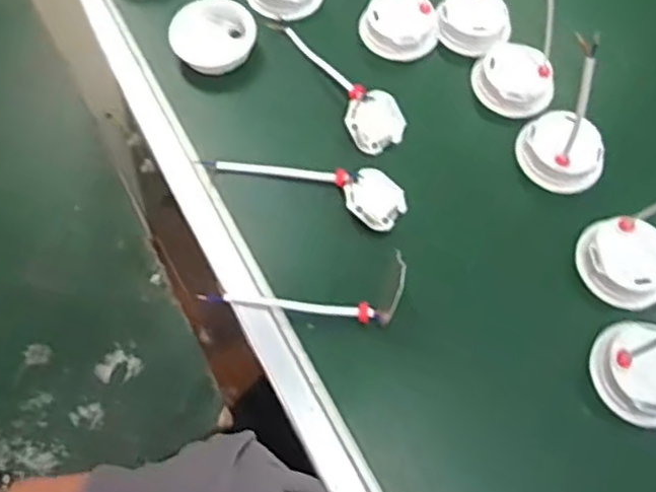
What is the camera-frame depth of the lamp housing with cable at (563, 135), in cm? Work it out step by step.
Opposite edges: (578, 40), (588, 190)
Physical size across the line of sight ≈ 11.6 cm
Size in the image = sqrt((588 - 578)^2 + (190 - 40)^2) = 150 px
Focal length ≈ 670 px
Depth = focal length * physical size / size in the image = 670 * 11.6 / 150 = 51.8 cm
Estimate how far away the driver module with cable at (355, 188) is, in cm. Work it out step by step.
Opposite edges: (211, 161), (394, 228)
Physical size across the line of sight ≈ 15.8 cm
Size in the image = sqrt((394 - 211)^2 + (228 - 161)^2) = 195 px
Depth = focal length * physical size / size in the image = 670 * 15.8 / 195 = 54.3 cm
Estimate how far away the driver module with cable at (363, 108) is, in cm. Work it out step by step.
Opposite edges: (289, 26), (376, 156)
Physical size across the line of sight ≈ 13.8 cm
Size in the image = sqrt((376 - 289)^2 + (156 - 26)^2) = 156 px
Depth = focal length * physical size / size in the image = 670 * 13.8 / 156 = 59.3 cm
